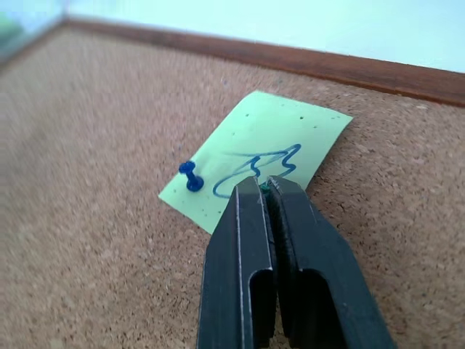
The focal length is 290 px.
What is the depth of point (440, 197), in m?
0.12
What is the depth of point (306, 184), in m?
0.14
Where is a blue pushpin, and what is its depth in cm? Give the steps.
Position in the image: (191, 177)
Opposite edges: (184, 163), (198, 191)
Apparent span = √((198 - 184)² + (191 - 163)²) = 31 px
Physical span ≈ 1.6 cm
Depth = focal length · physical span / apparent span = 290 · 1.6 / 31 = 15.0 cm
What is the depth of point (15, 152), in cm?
20.1
